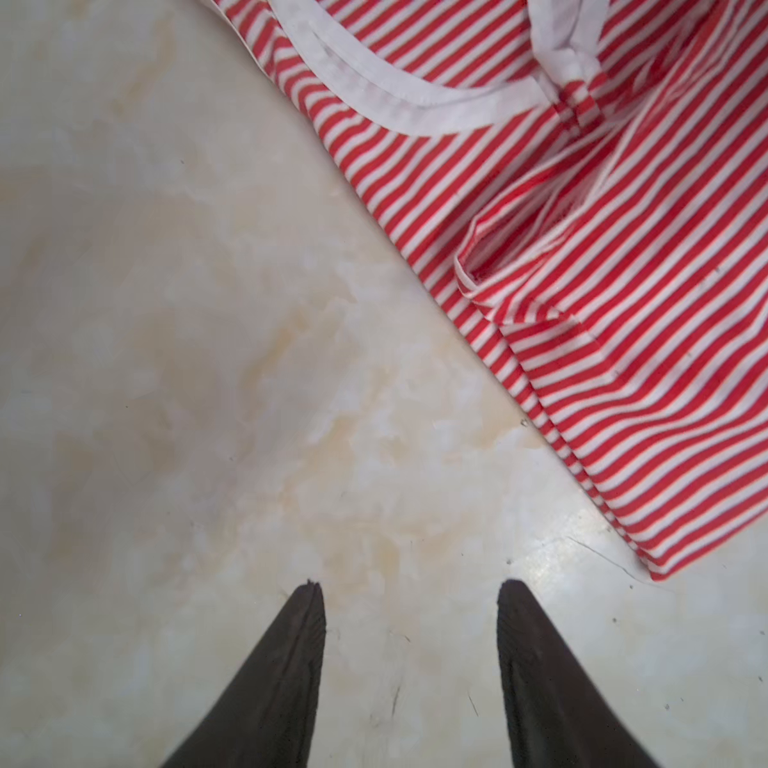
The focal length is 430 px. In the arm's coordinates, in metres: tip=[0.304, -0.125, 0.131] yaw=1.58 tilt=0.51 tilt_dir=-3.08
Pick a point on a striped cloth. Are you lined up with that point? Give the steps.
Striped cloth: pixel (607, 174)
Where the gripper would land: (409, 492)
Error right in the image ≈ 0.091 m
Error up in the image ≈ 0.141 m
Image right, in the arm's axes = (cos(yaw), sin(yaw)) = (cos(1.58), sin(1.58)) = (-0.009, 1.000)
Image up, in the arm's axes = (-sin(yaw), cos(yaw)) = (-1.000, -0.009)
Move = error right · image right + error up · image up = 0.091 · (-0.009, 1.000) + 0.141 · (-1.000, -0.009) = (-0.142, 0.090) m
Goal = tip + move = (0.304, -0.125) + (-0.142, 0.090) = (0.162, -0.035) m
Distance to move = √((-0.142)² + 0.090²) = 0.168 m
Lined up (within 0.02 m)? 0.168 ≥ 0.02, so no
